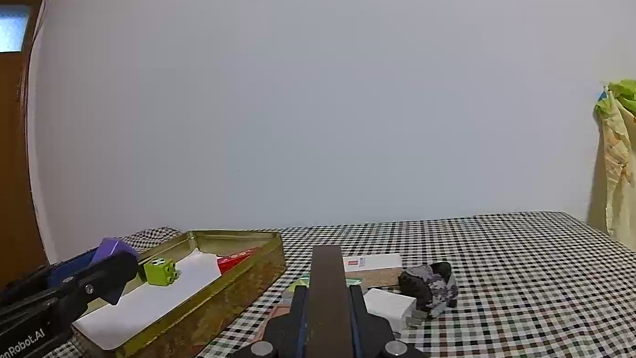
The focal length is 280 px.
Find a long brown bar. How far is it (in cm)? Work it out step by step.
Location: (328, 318)
Edge pixels: (304, 335), (354, 336)
Span in the image = sqrt((354 - 304)^2 + (336 - 335)^2) = 50 px
Actual span ≈ 1.7 cm
Distance = focal length * actual span / span in the image = 280 * 1.7 / 50 = 9.5 cm
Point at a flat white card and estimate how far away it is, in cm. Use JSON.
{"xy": [374, 262], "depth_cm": 30.4}
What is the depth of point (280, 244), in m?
0.353
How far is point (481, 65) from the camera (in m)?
0.388
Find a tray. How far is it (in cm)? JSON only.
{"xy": [240, 277], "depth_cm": 27.1}
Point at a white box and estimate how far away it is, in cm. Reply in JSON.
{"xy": [388, 309], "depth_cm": 22.1}
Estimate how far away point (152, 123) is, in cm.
57.4
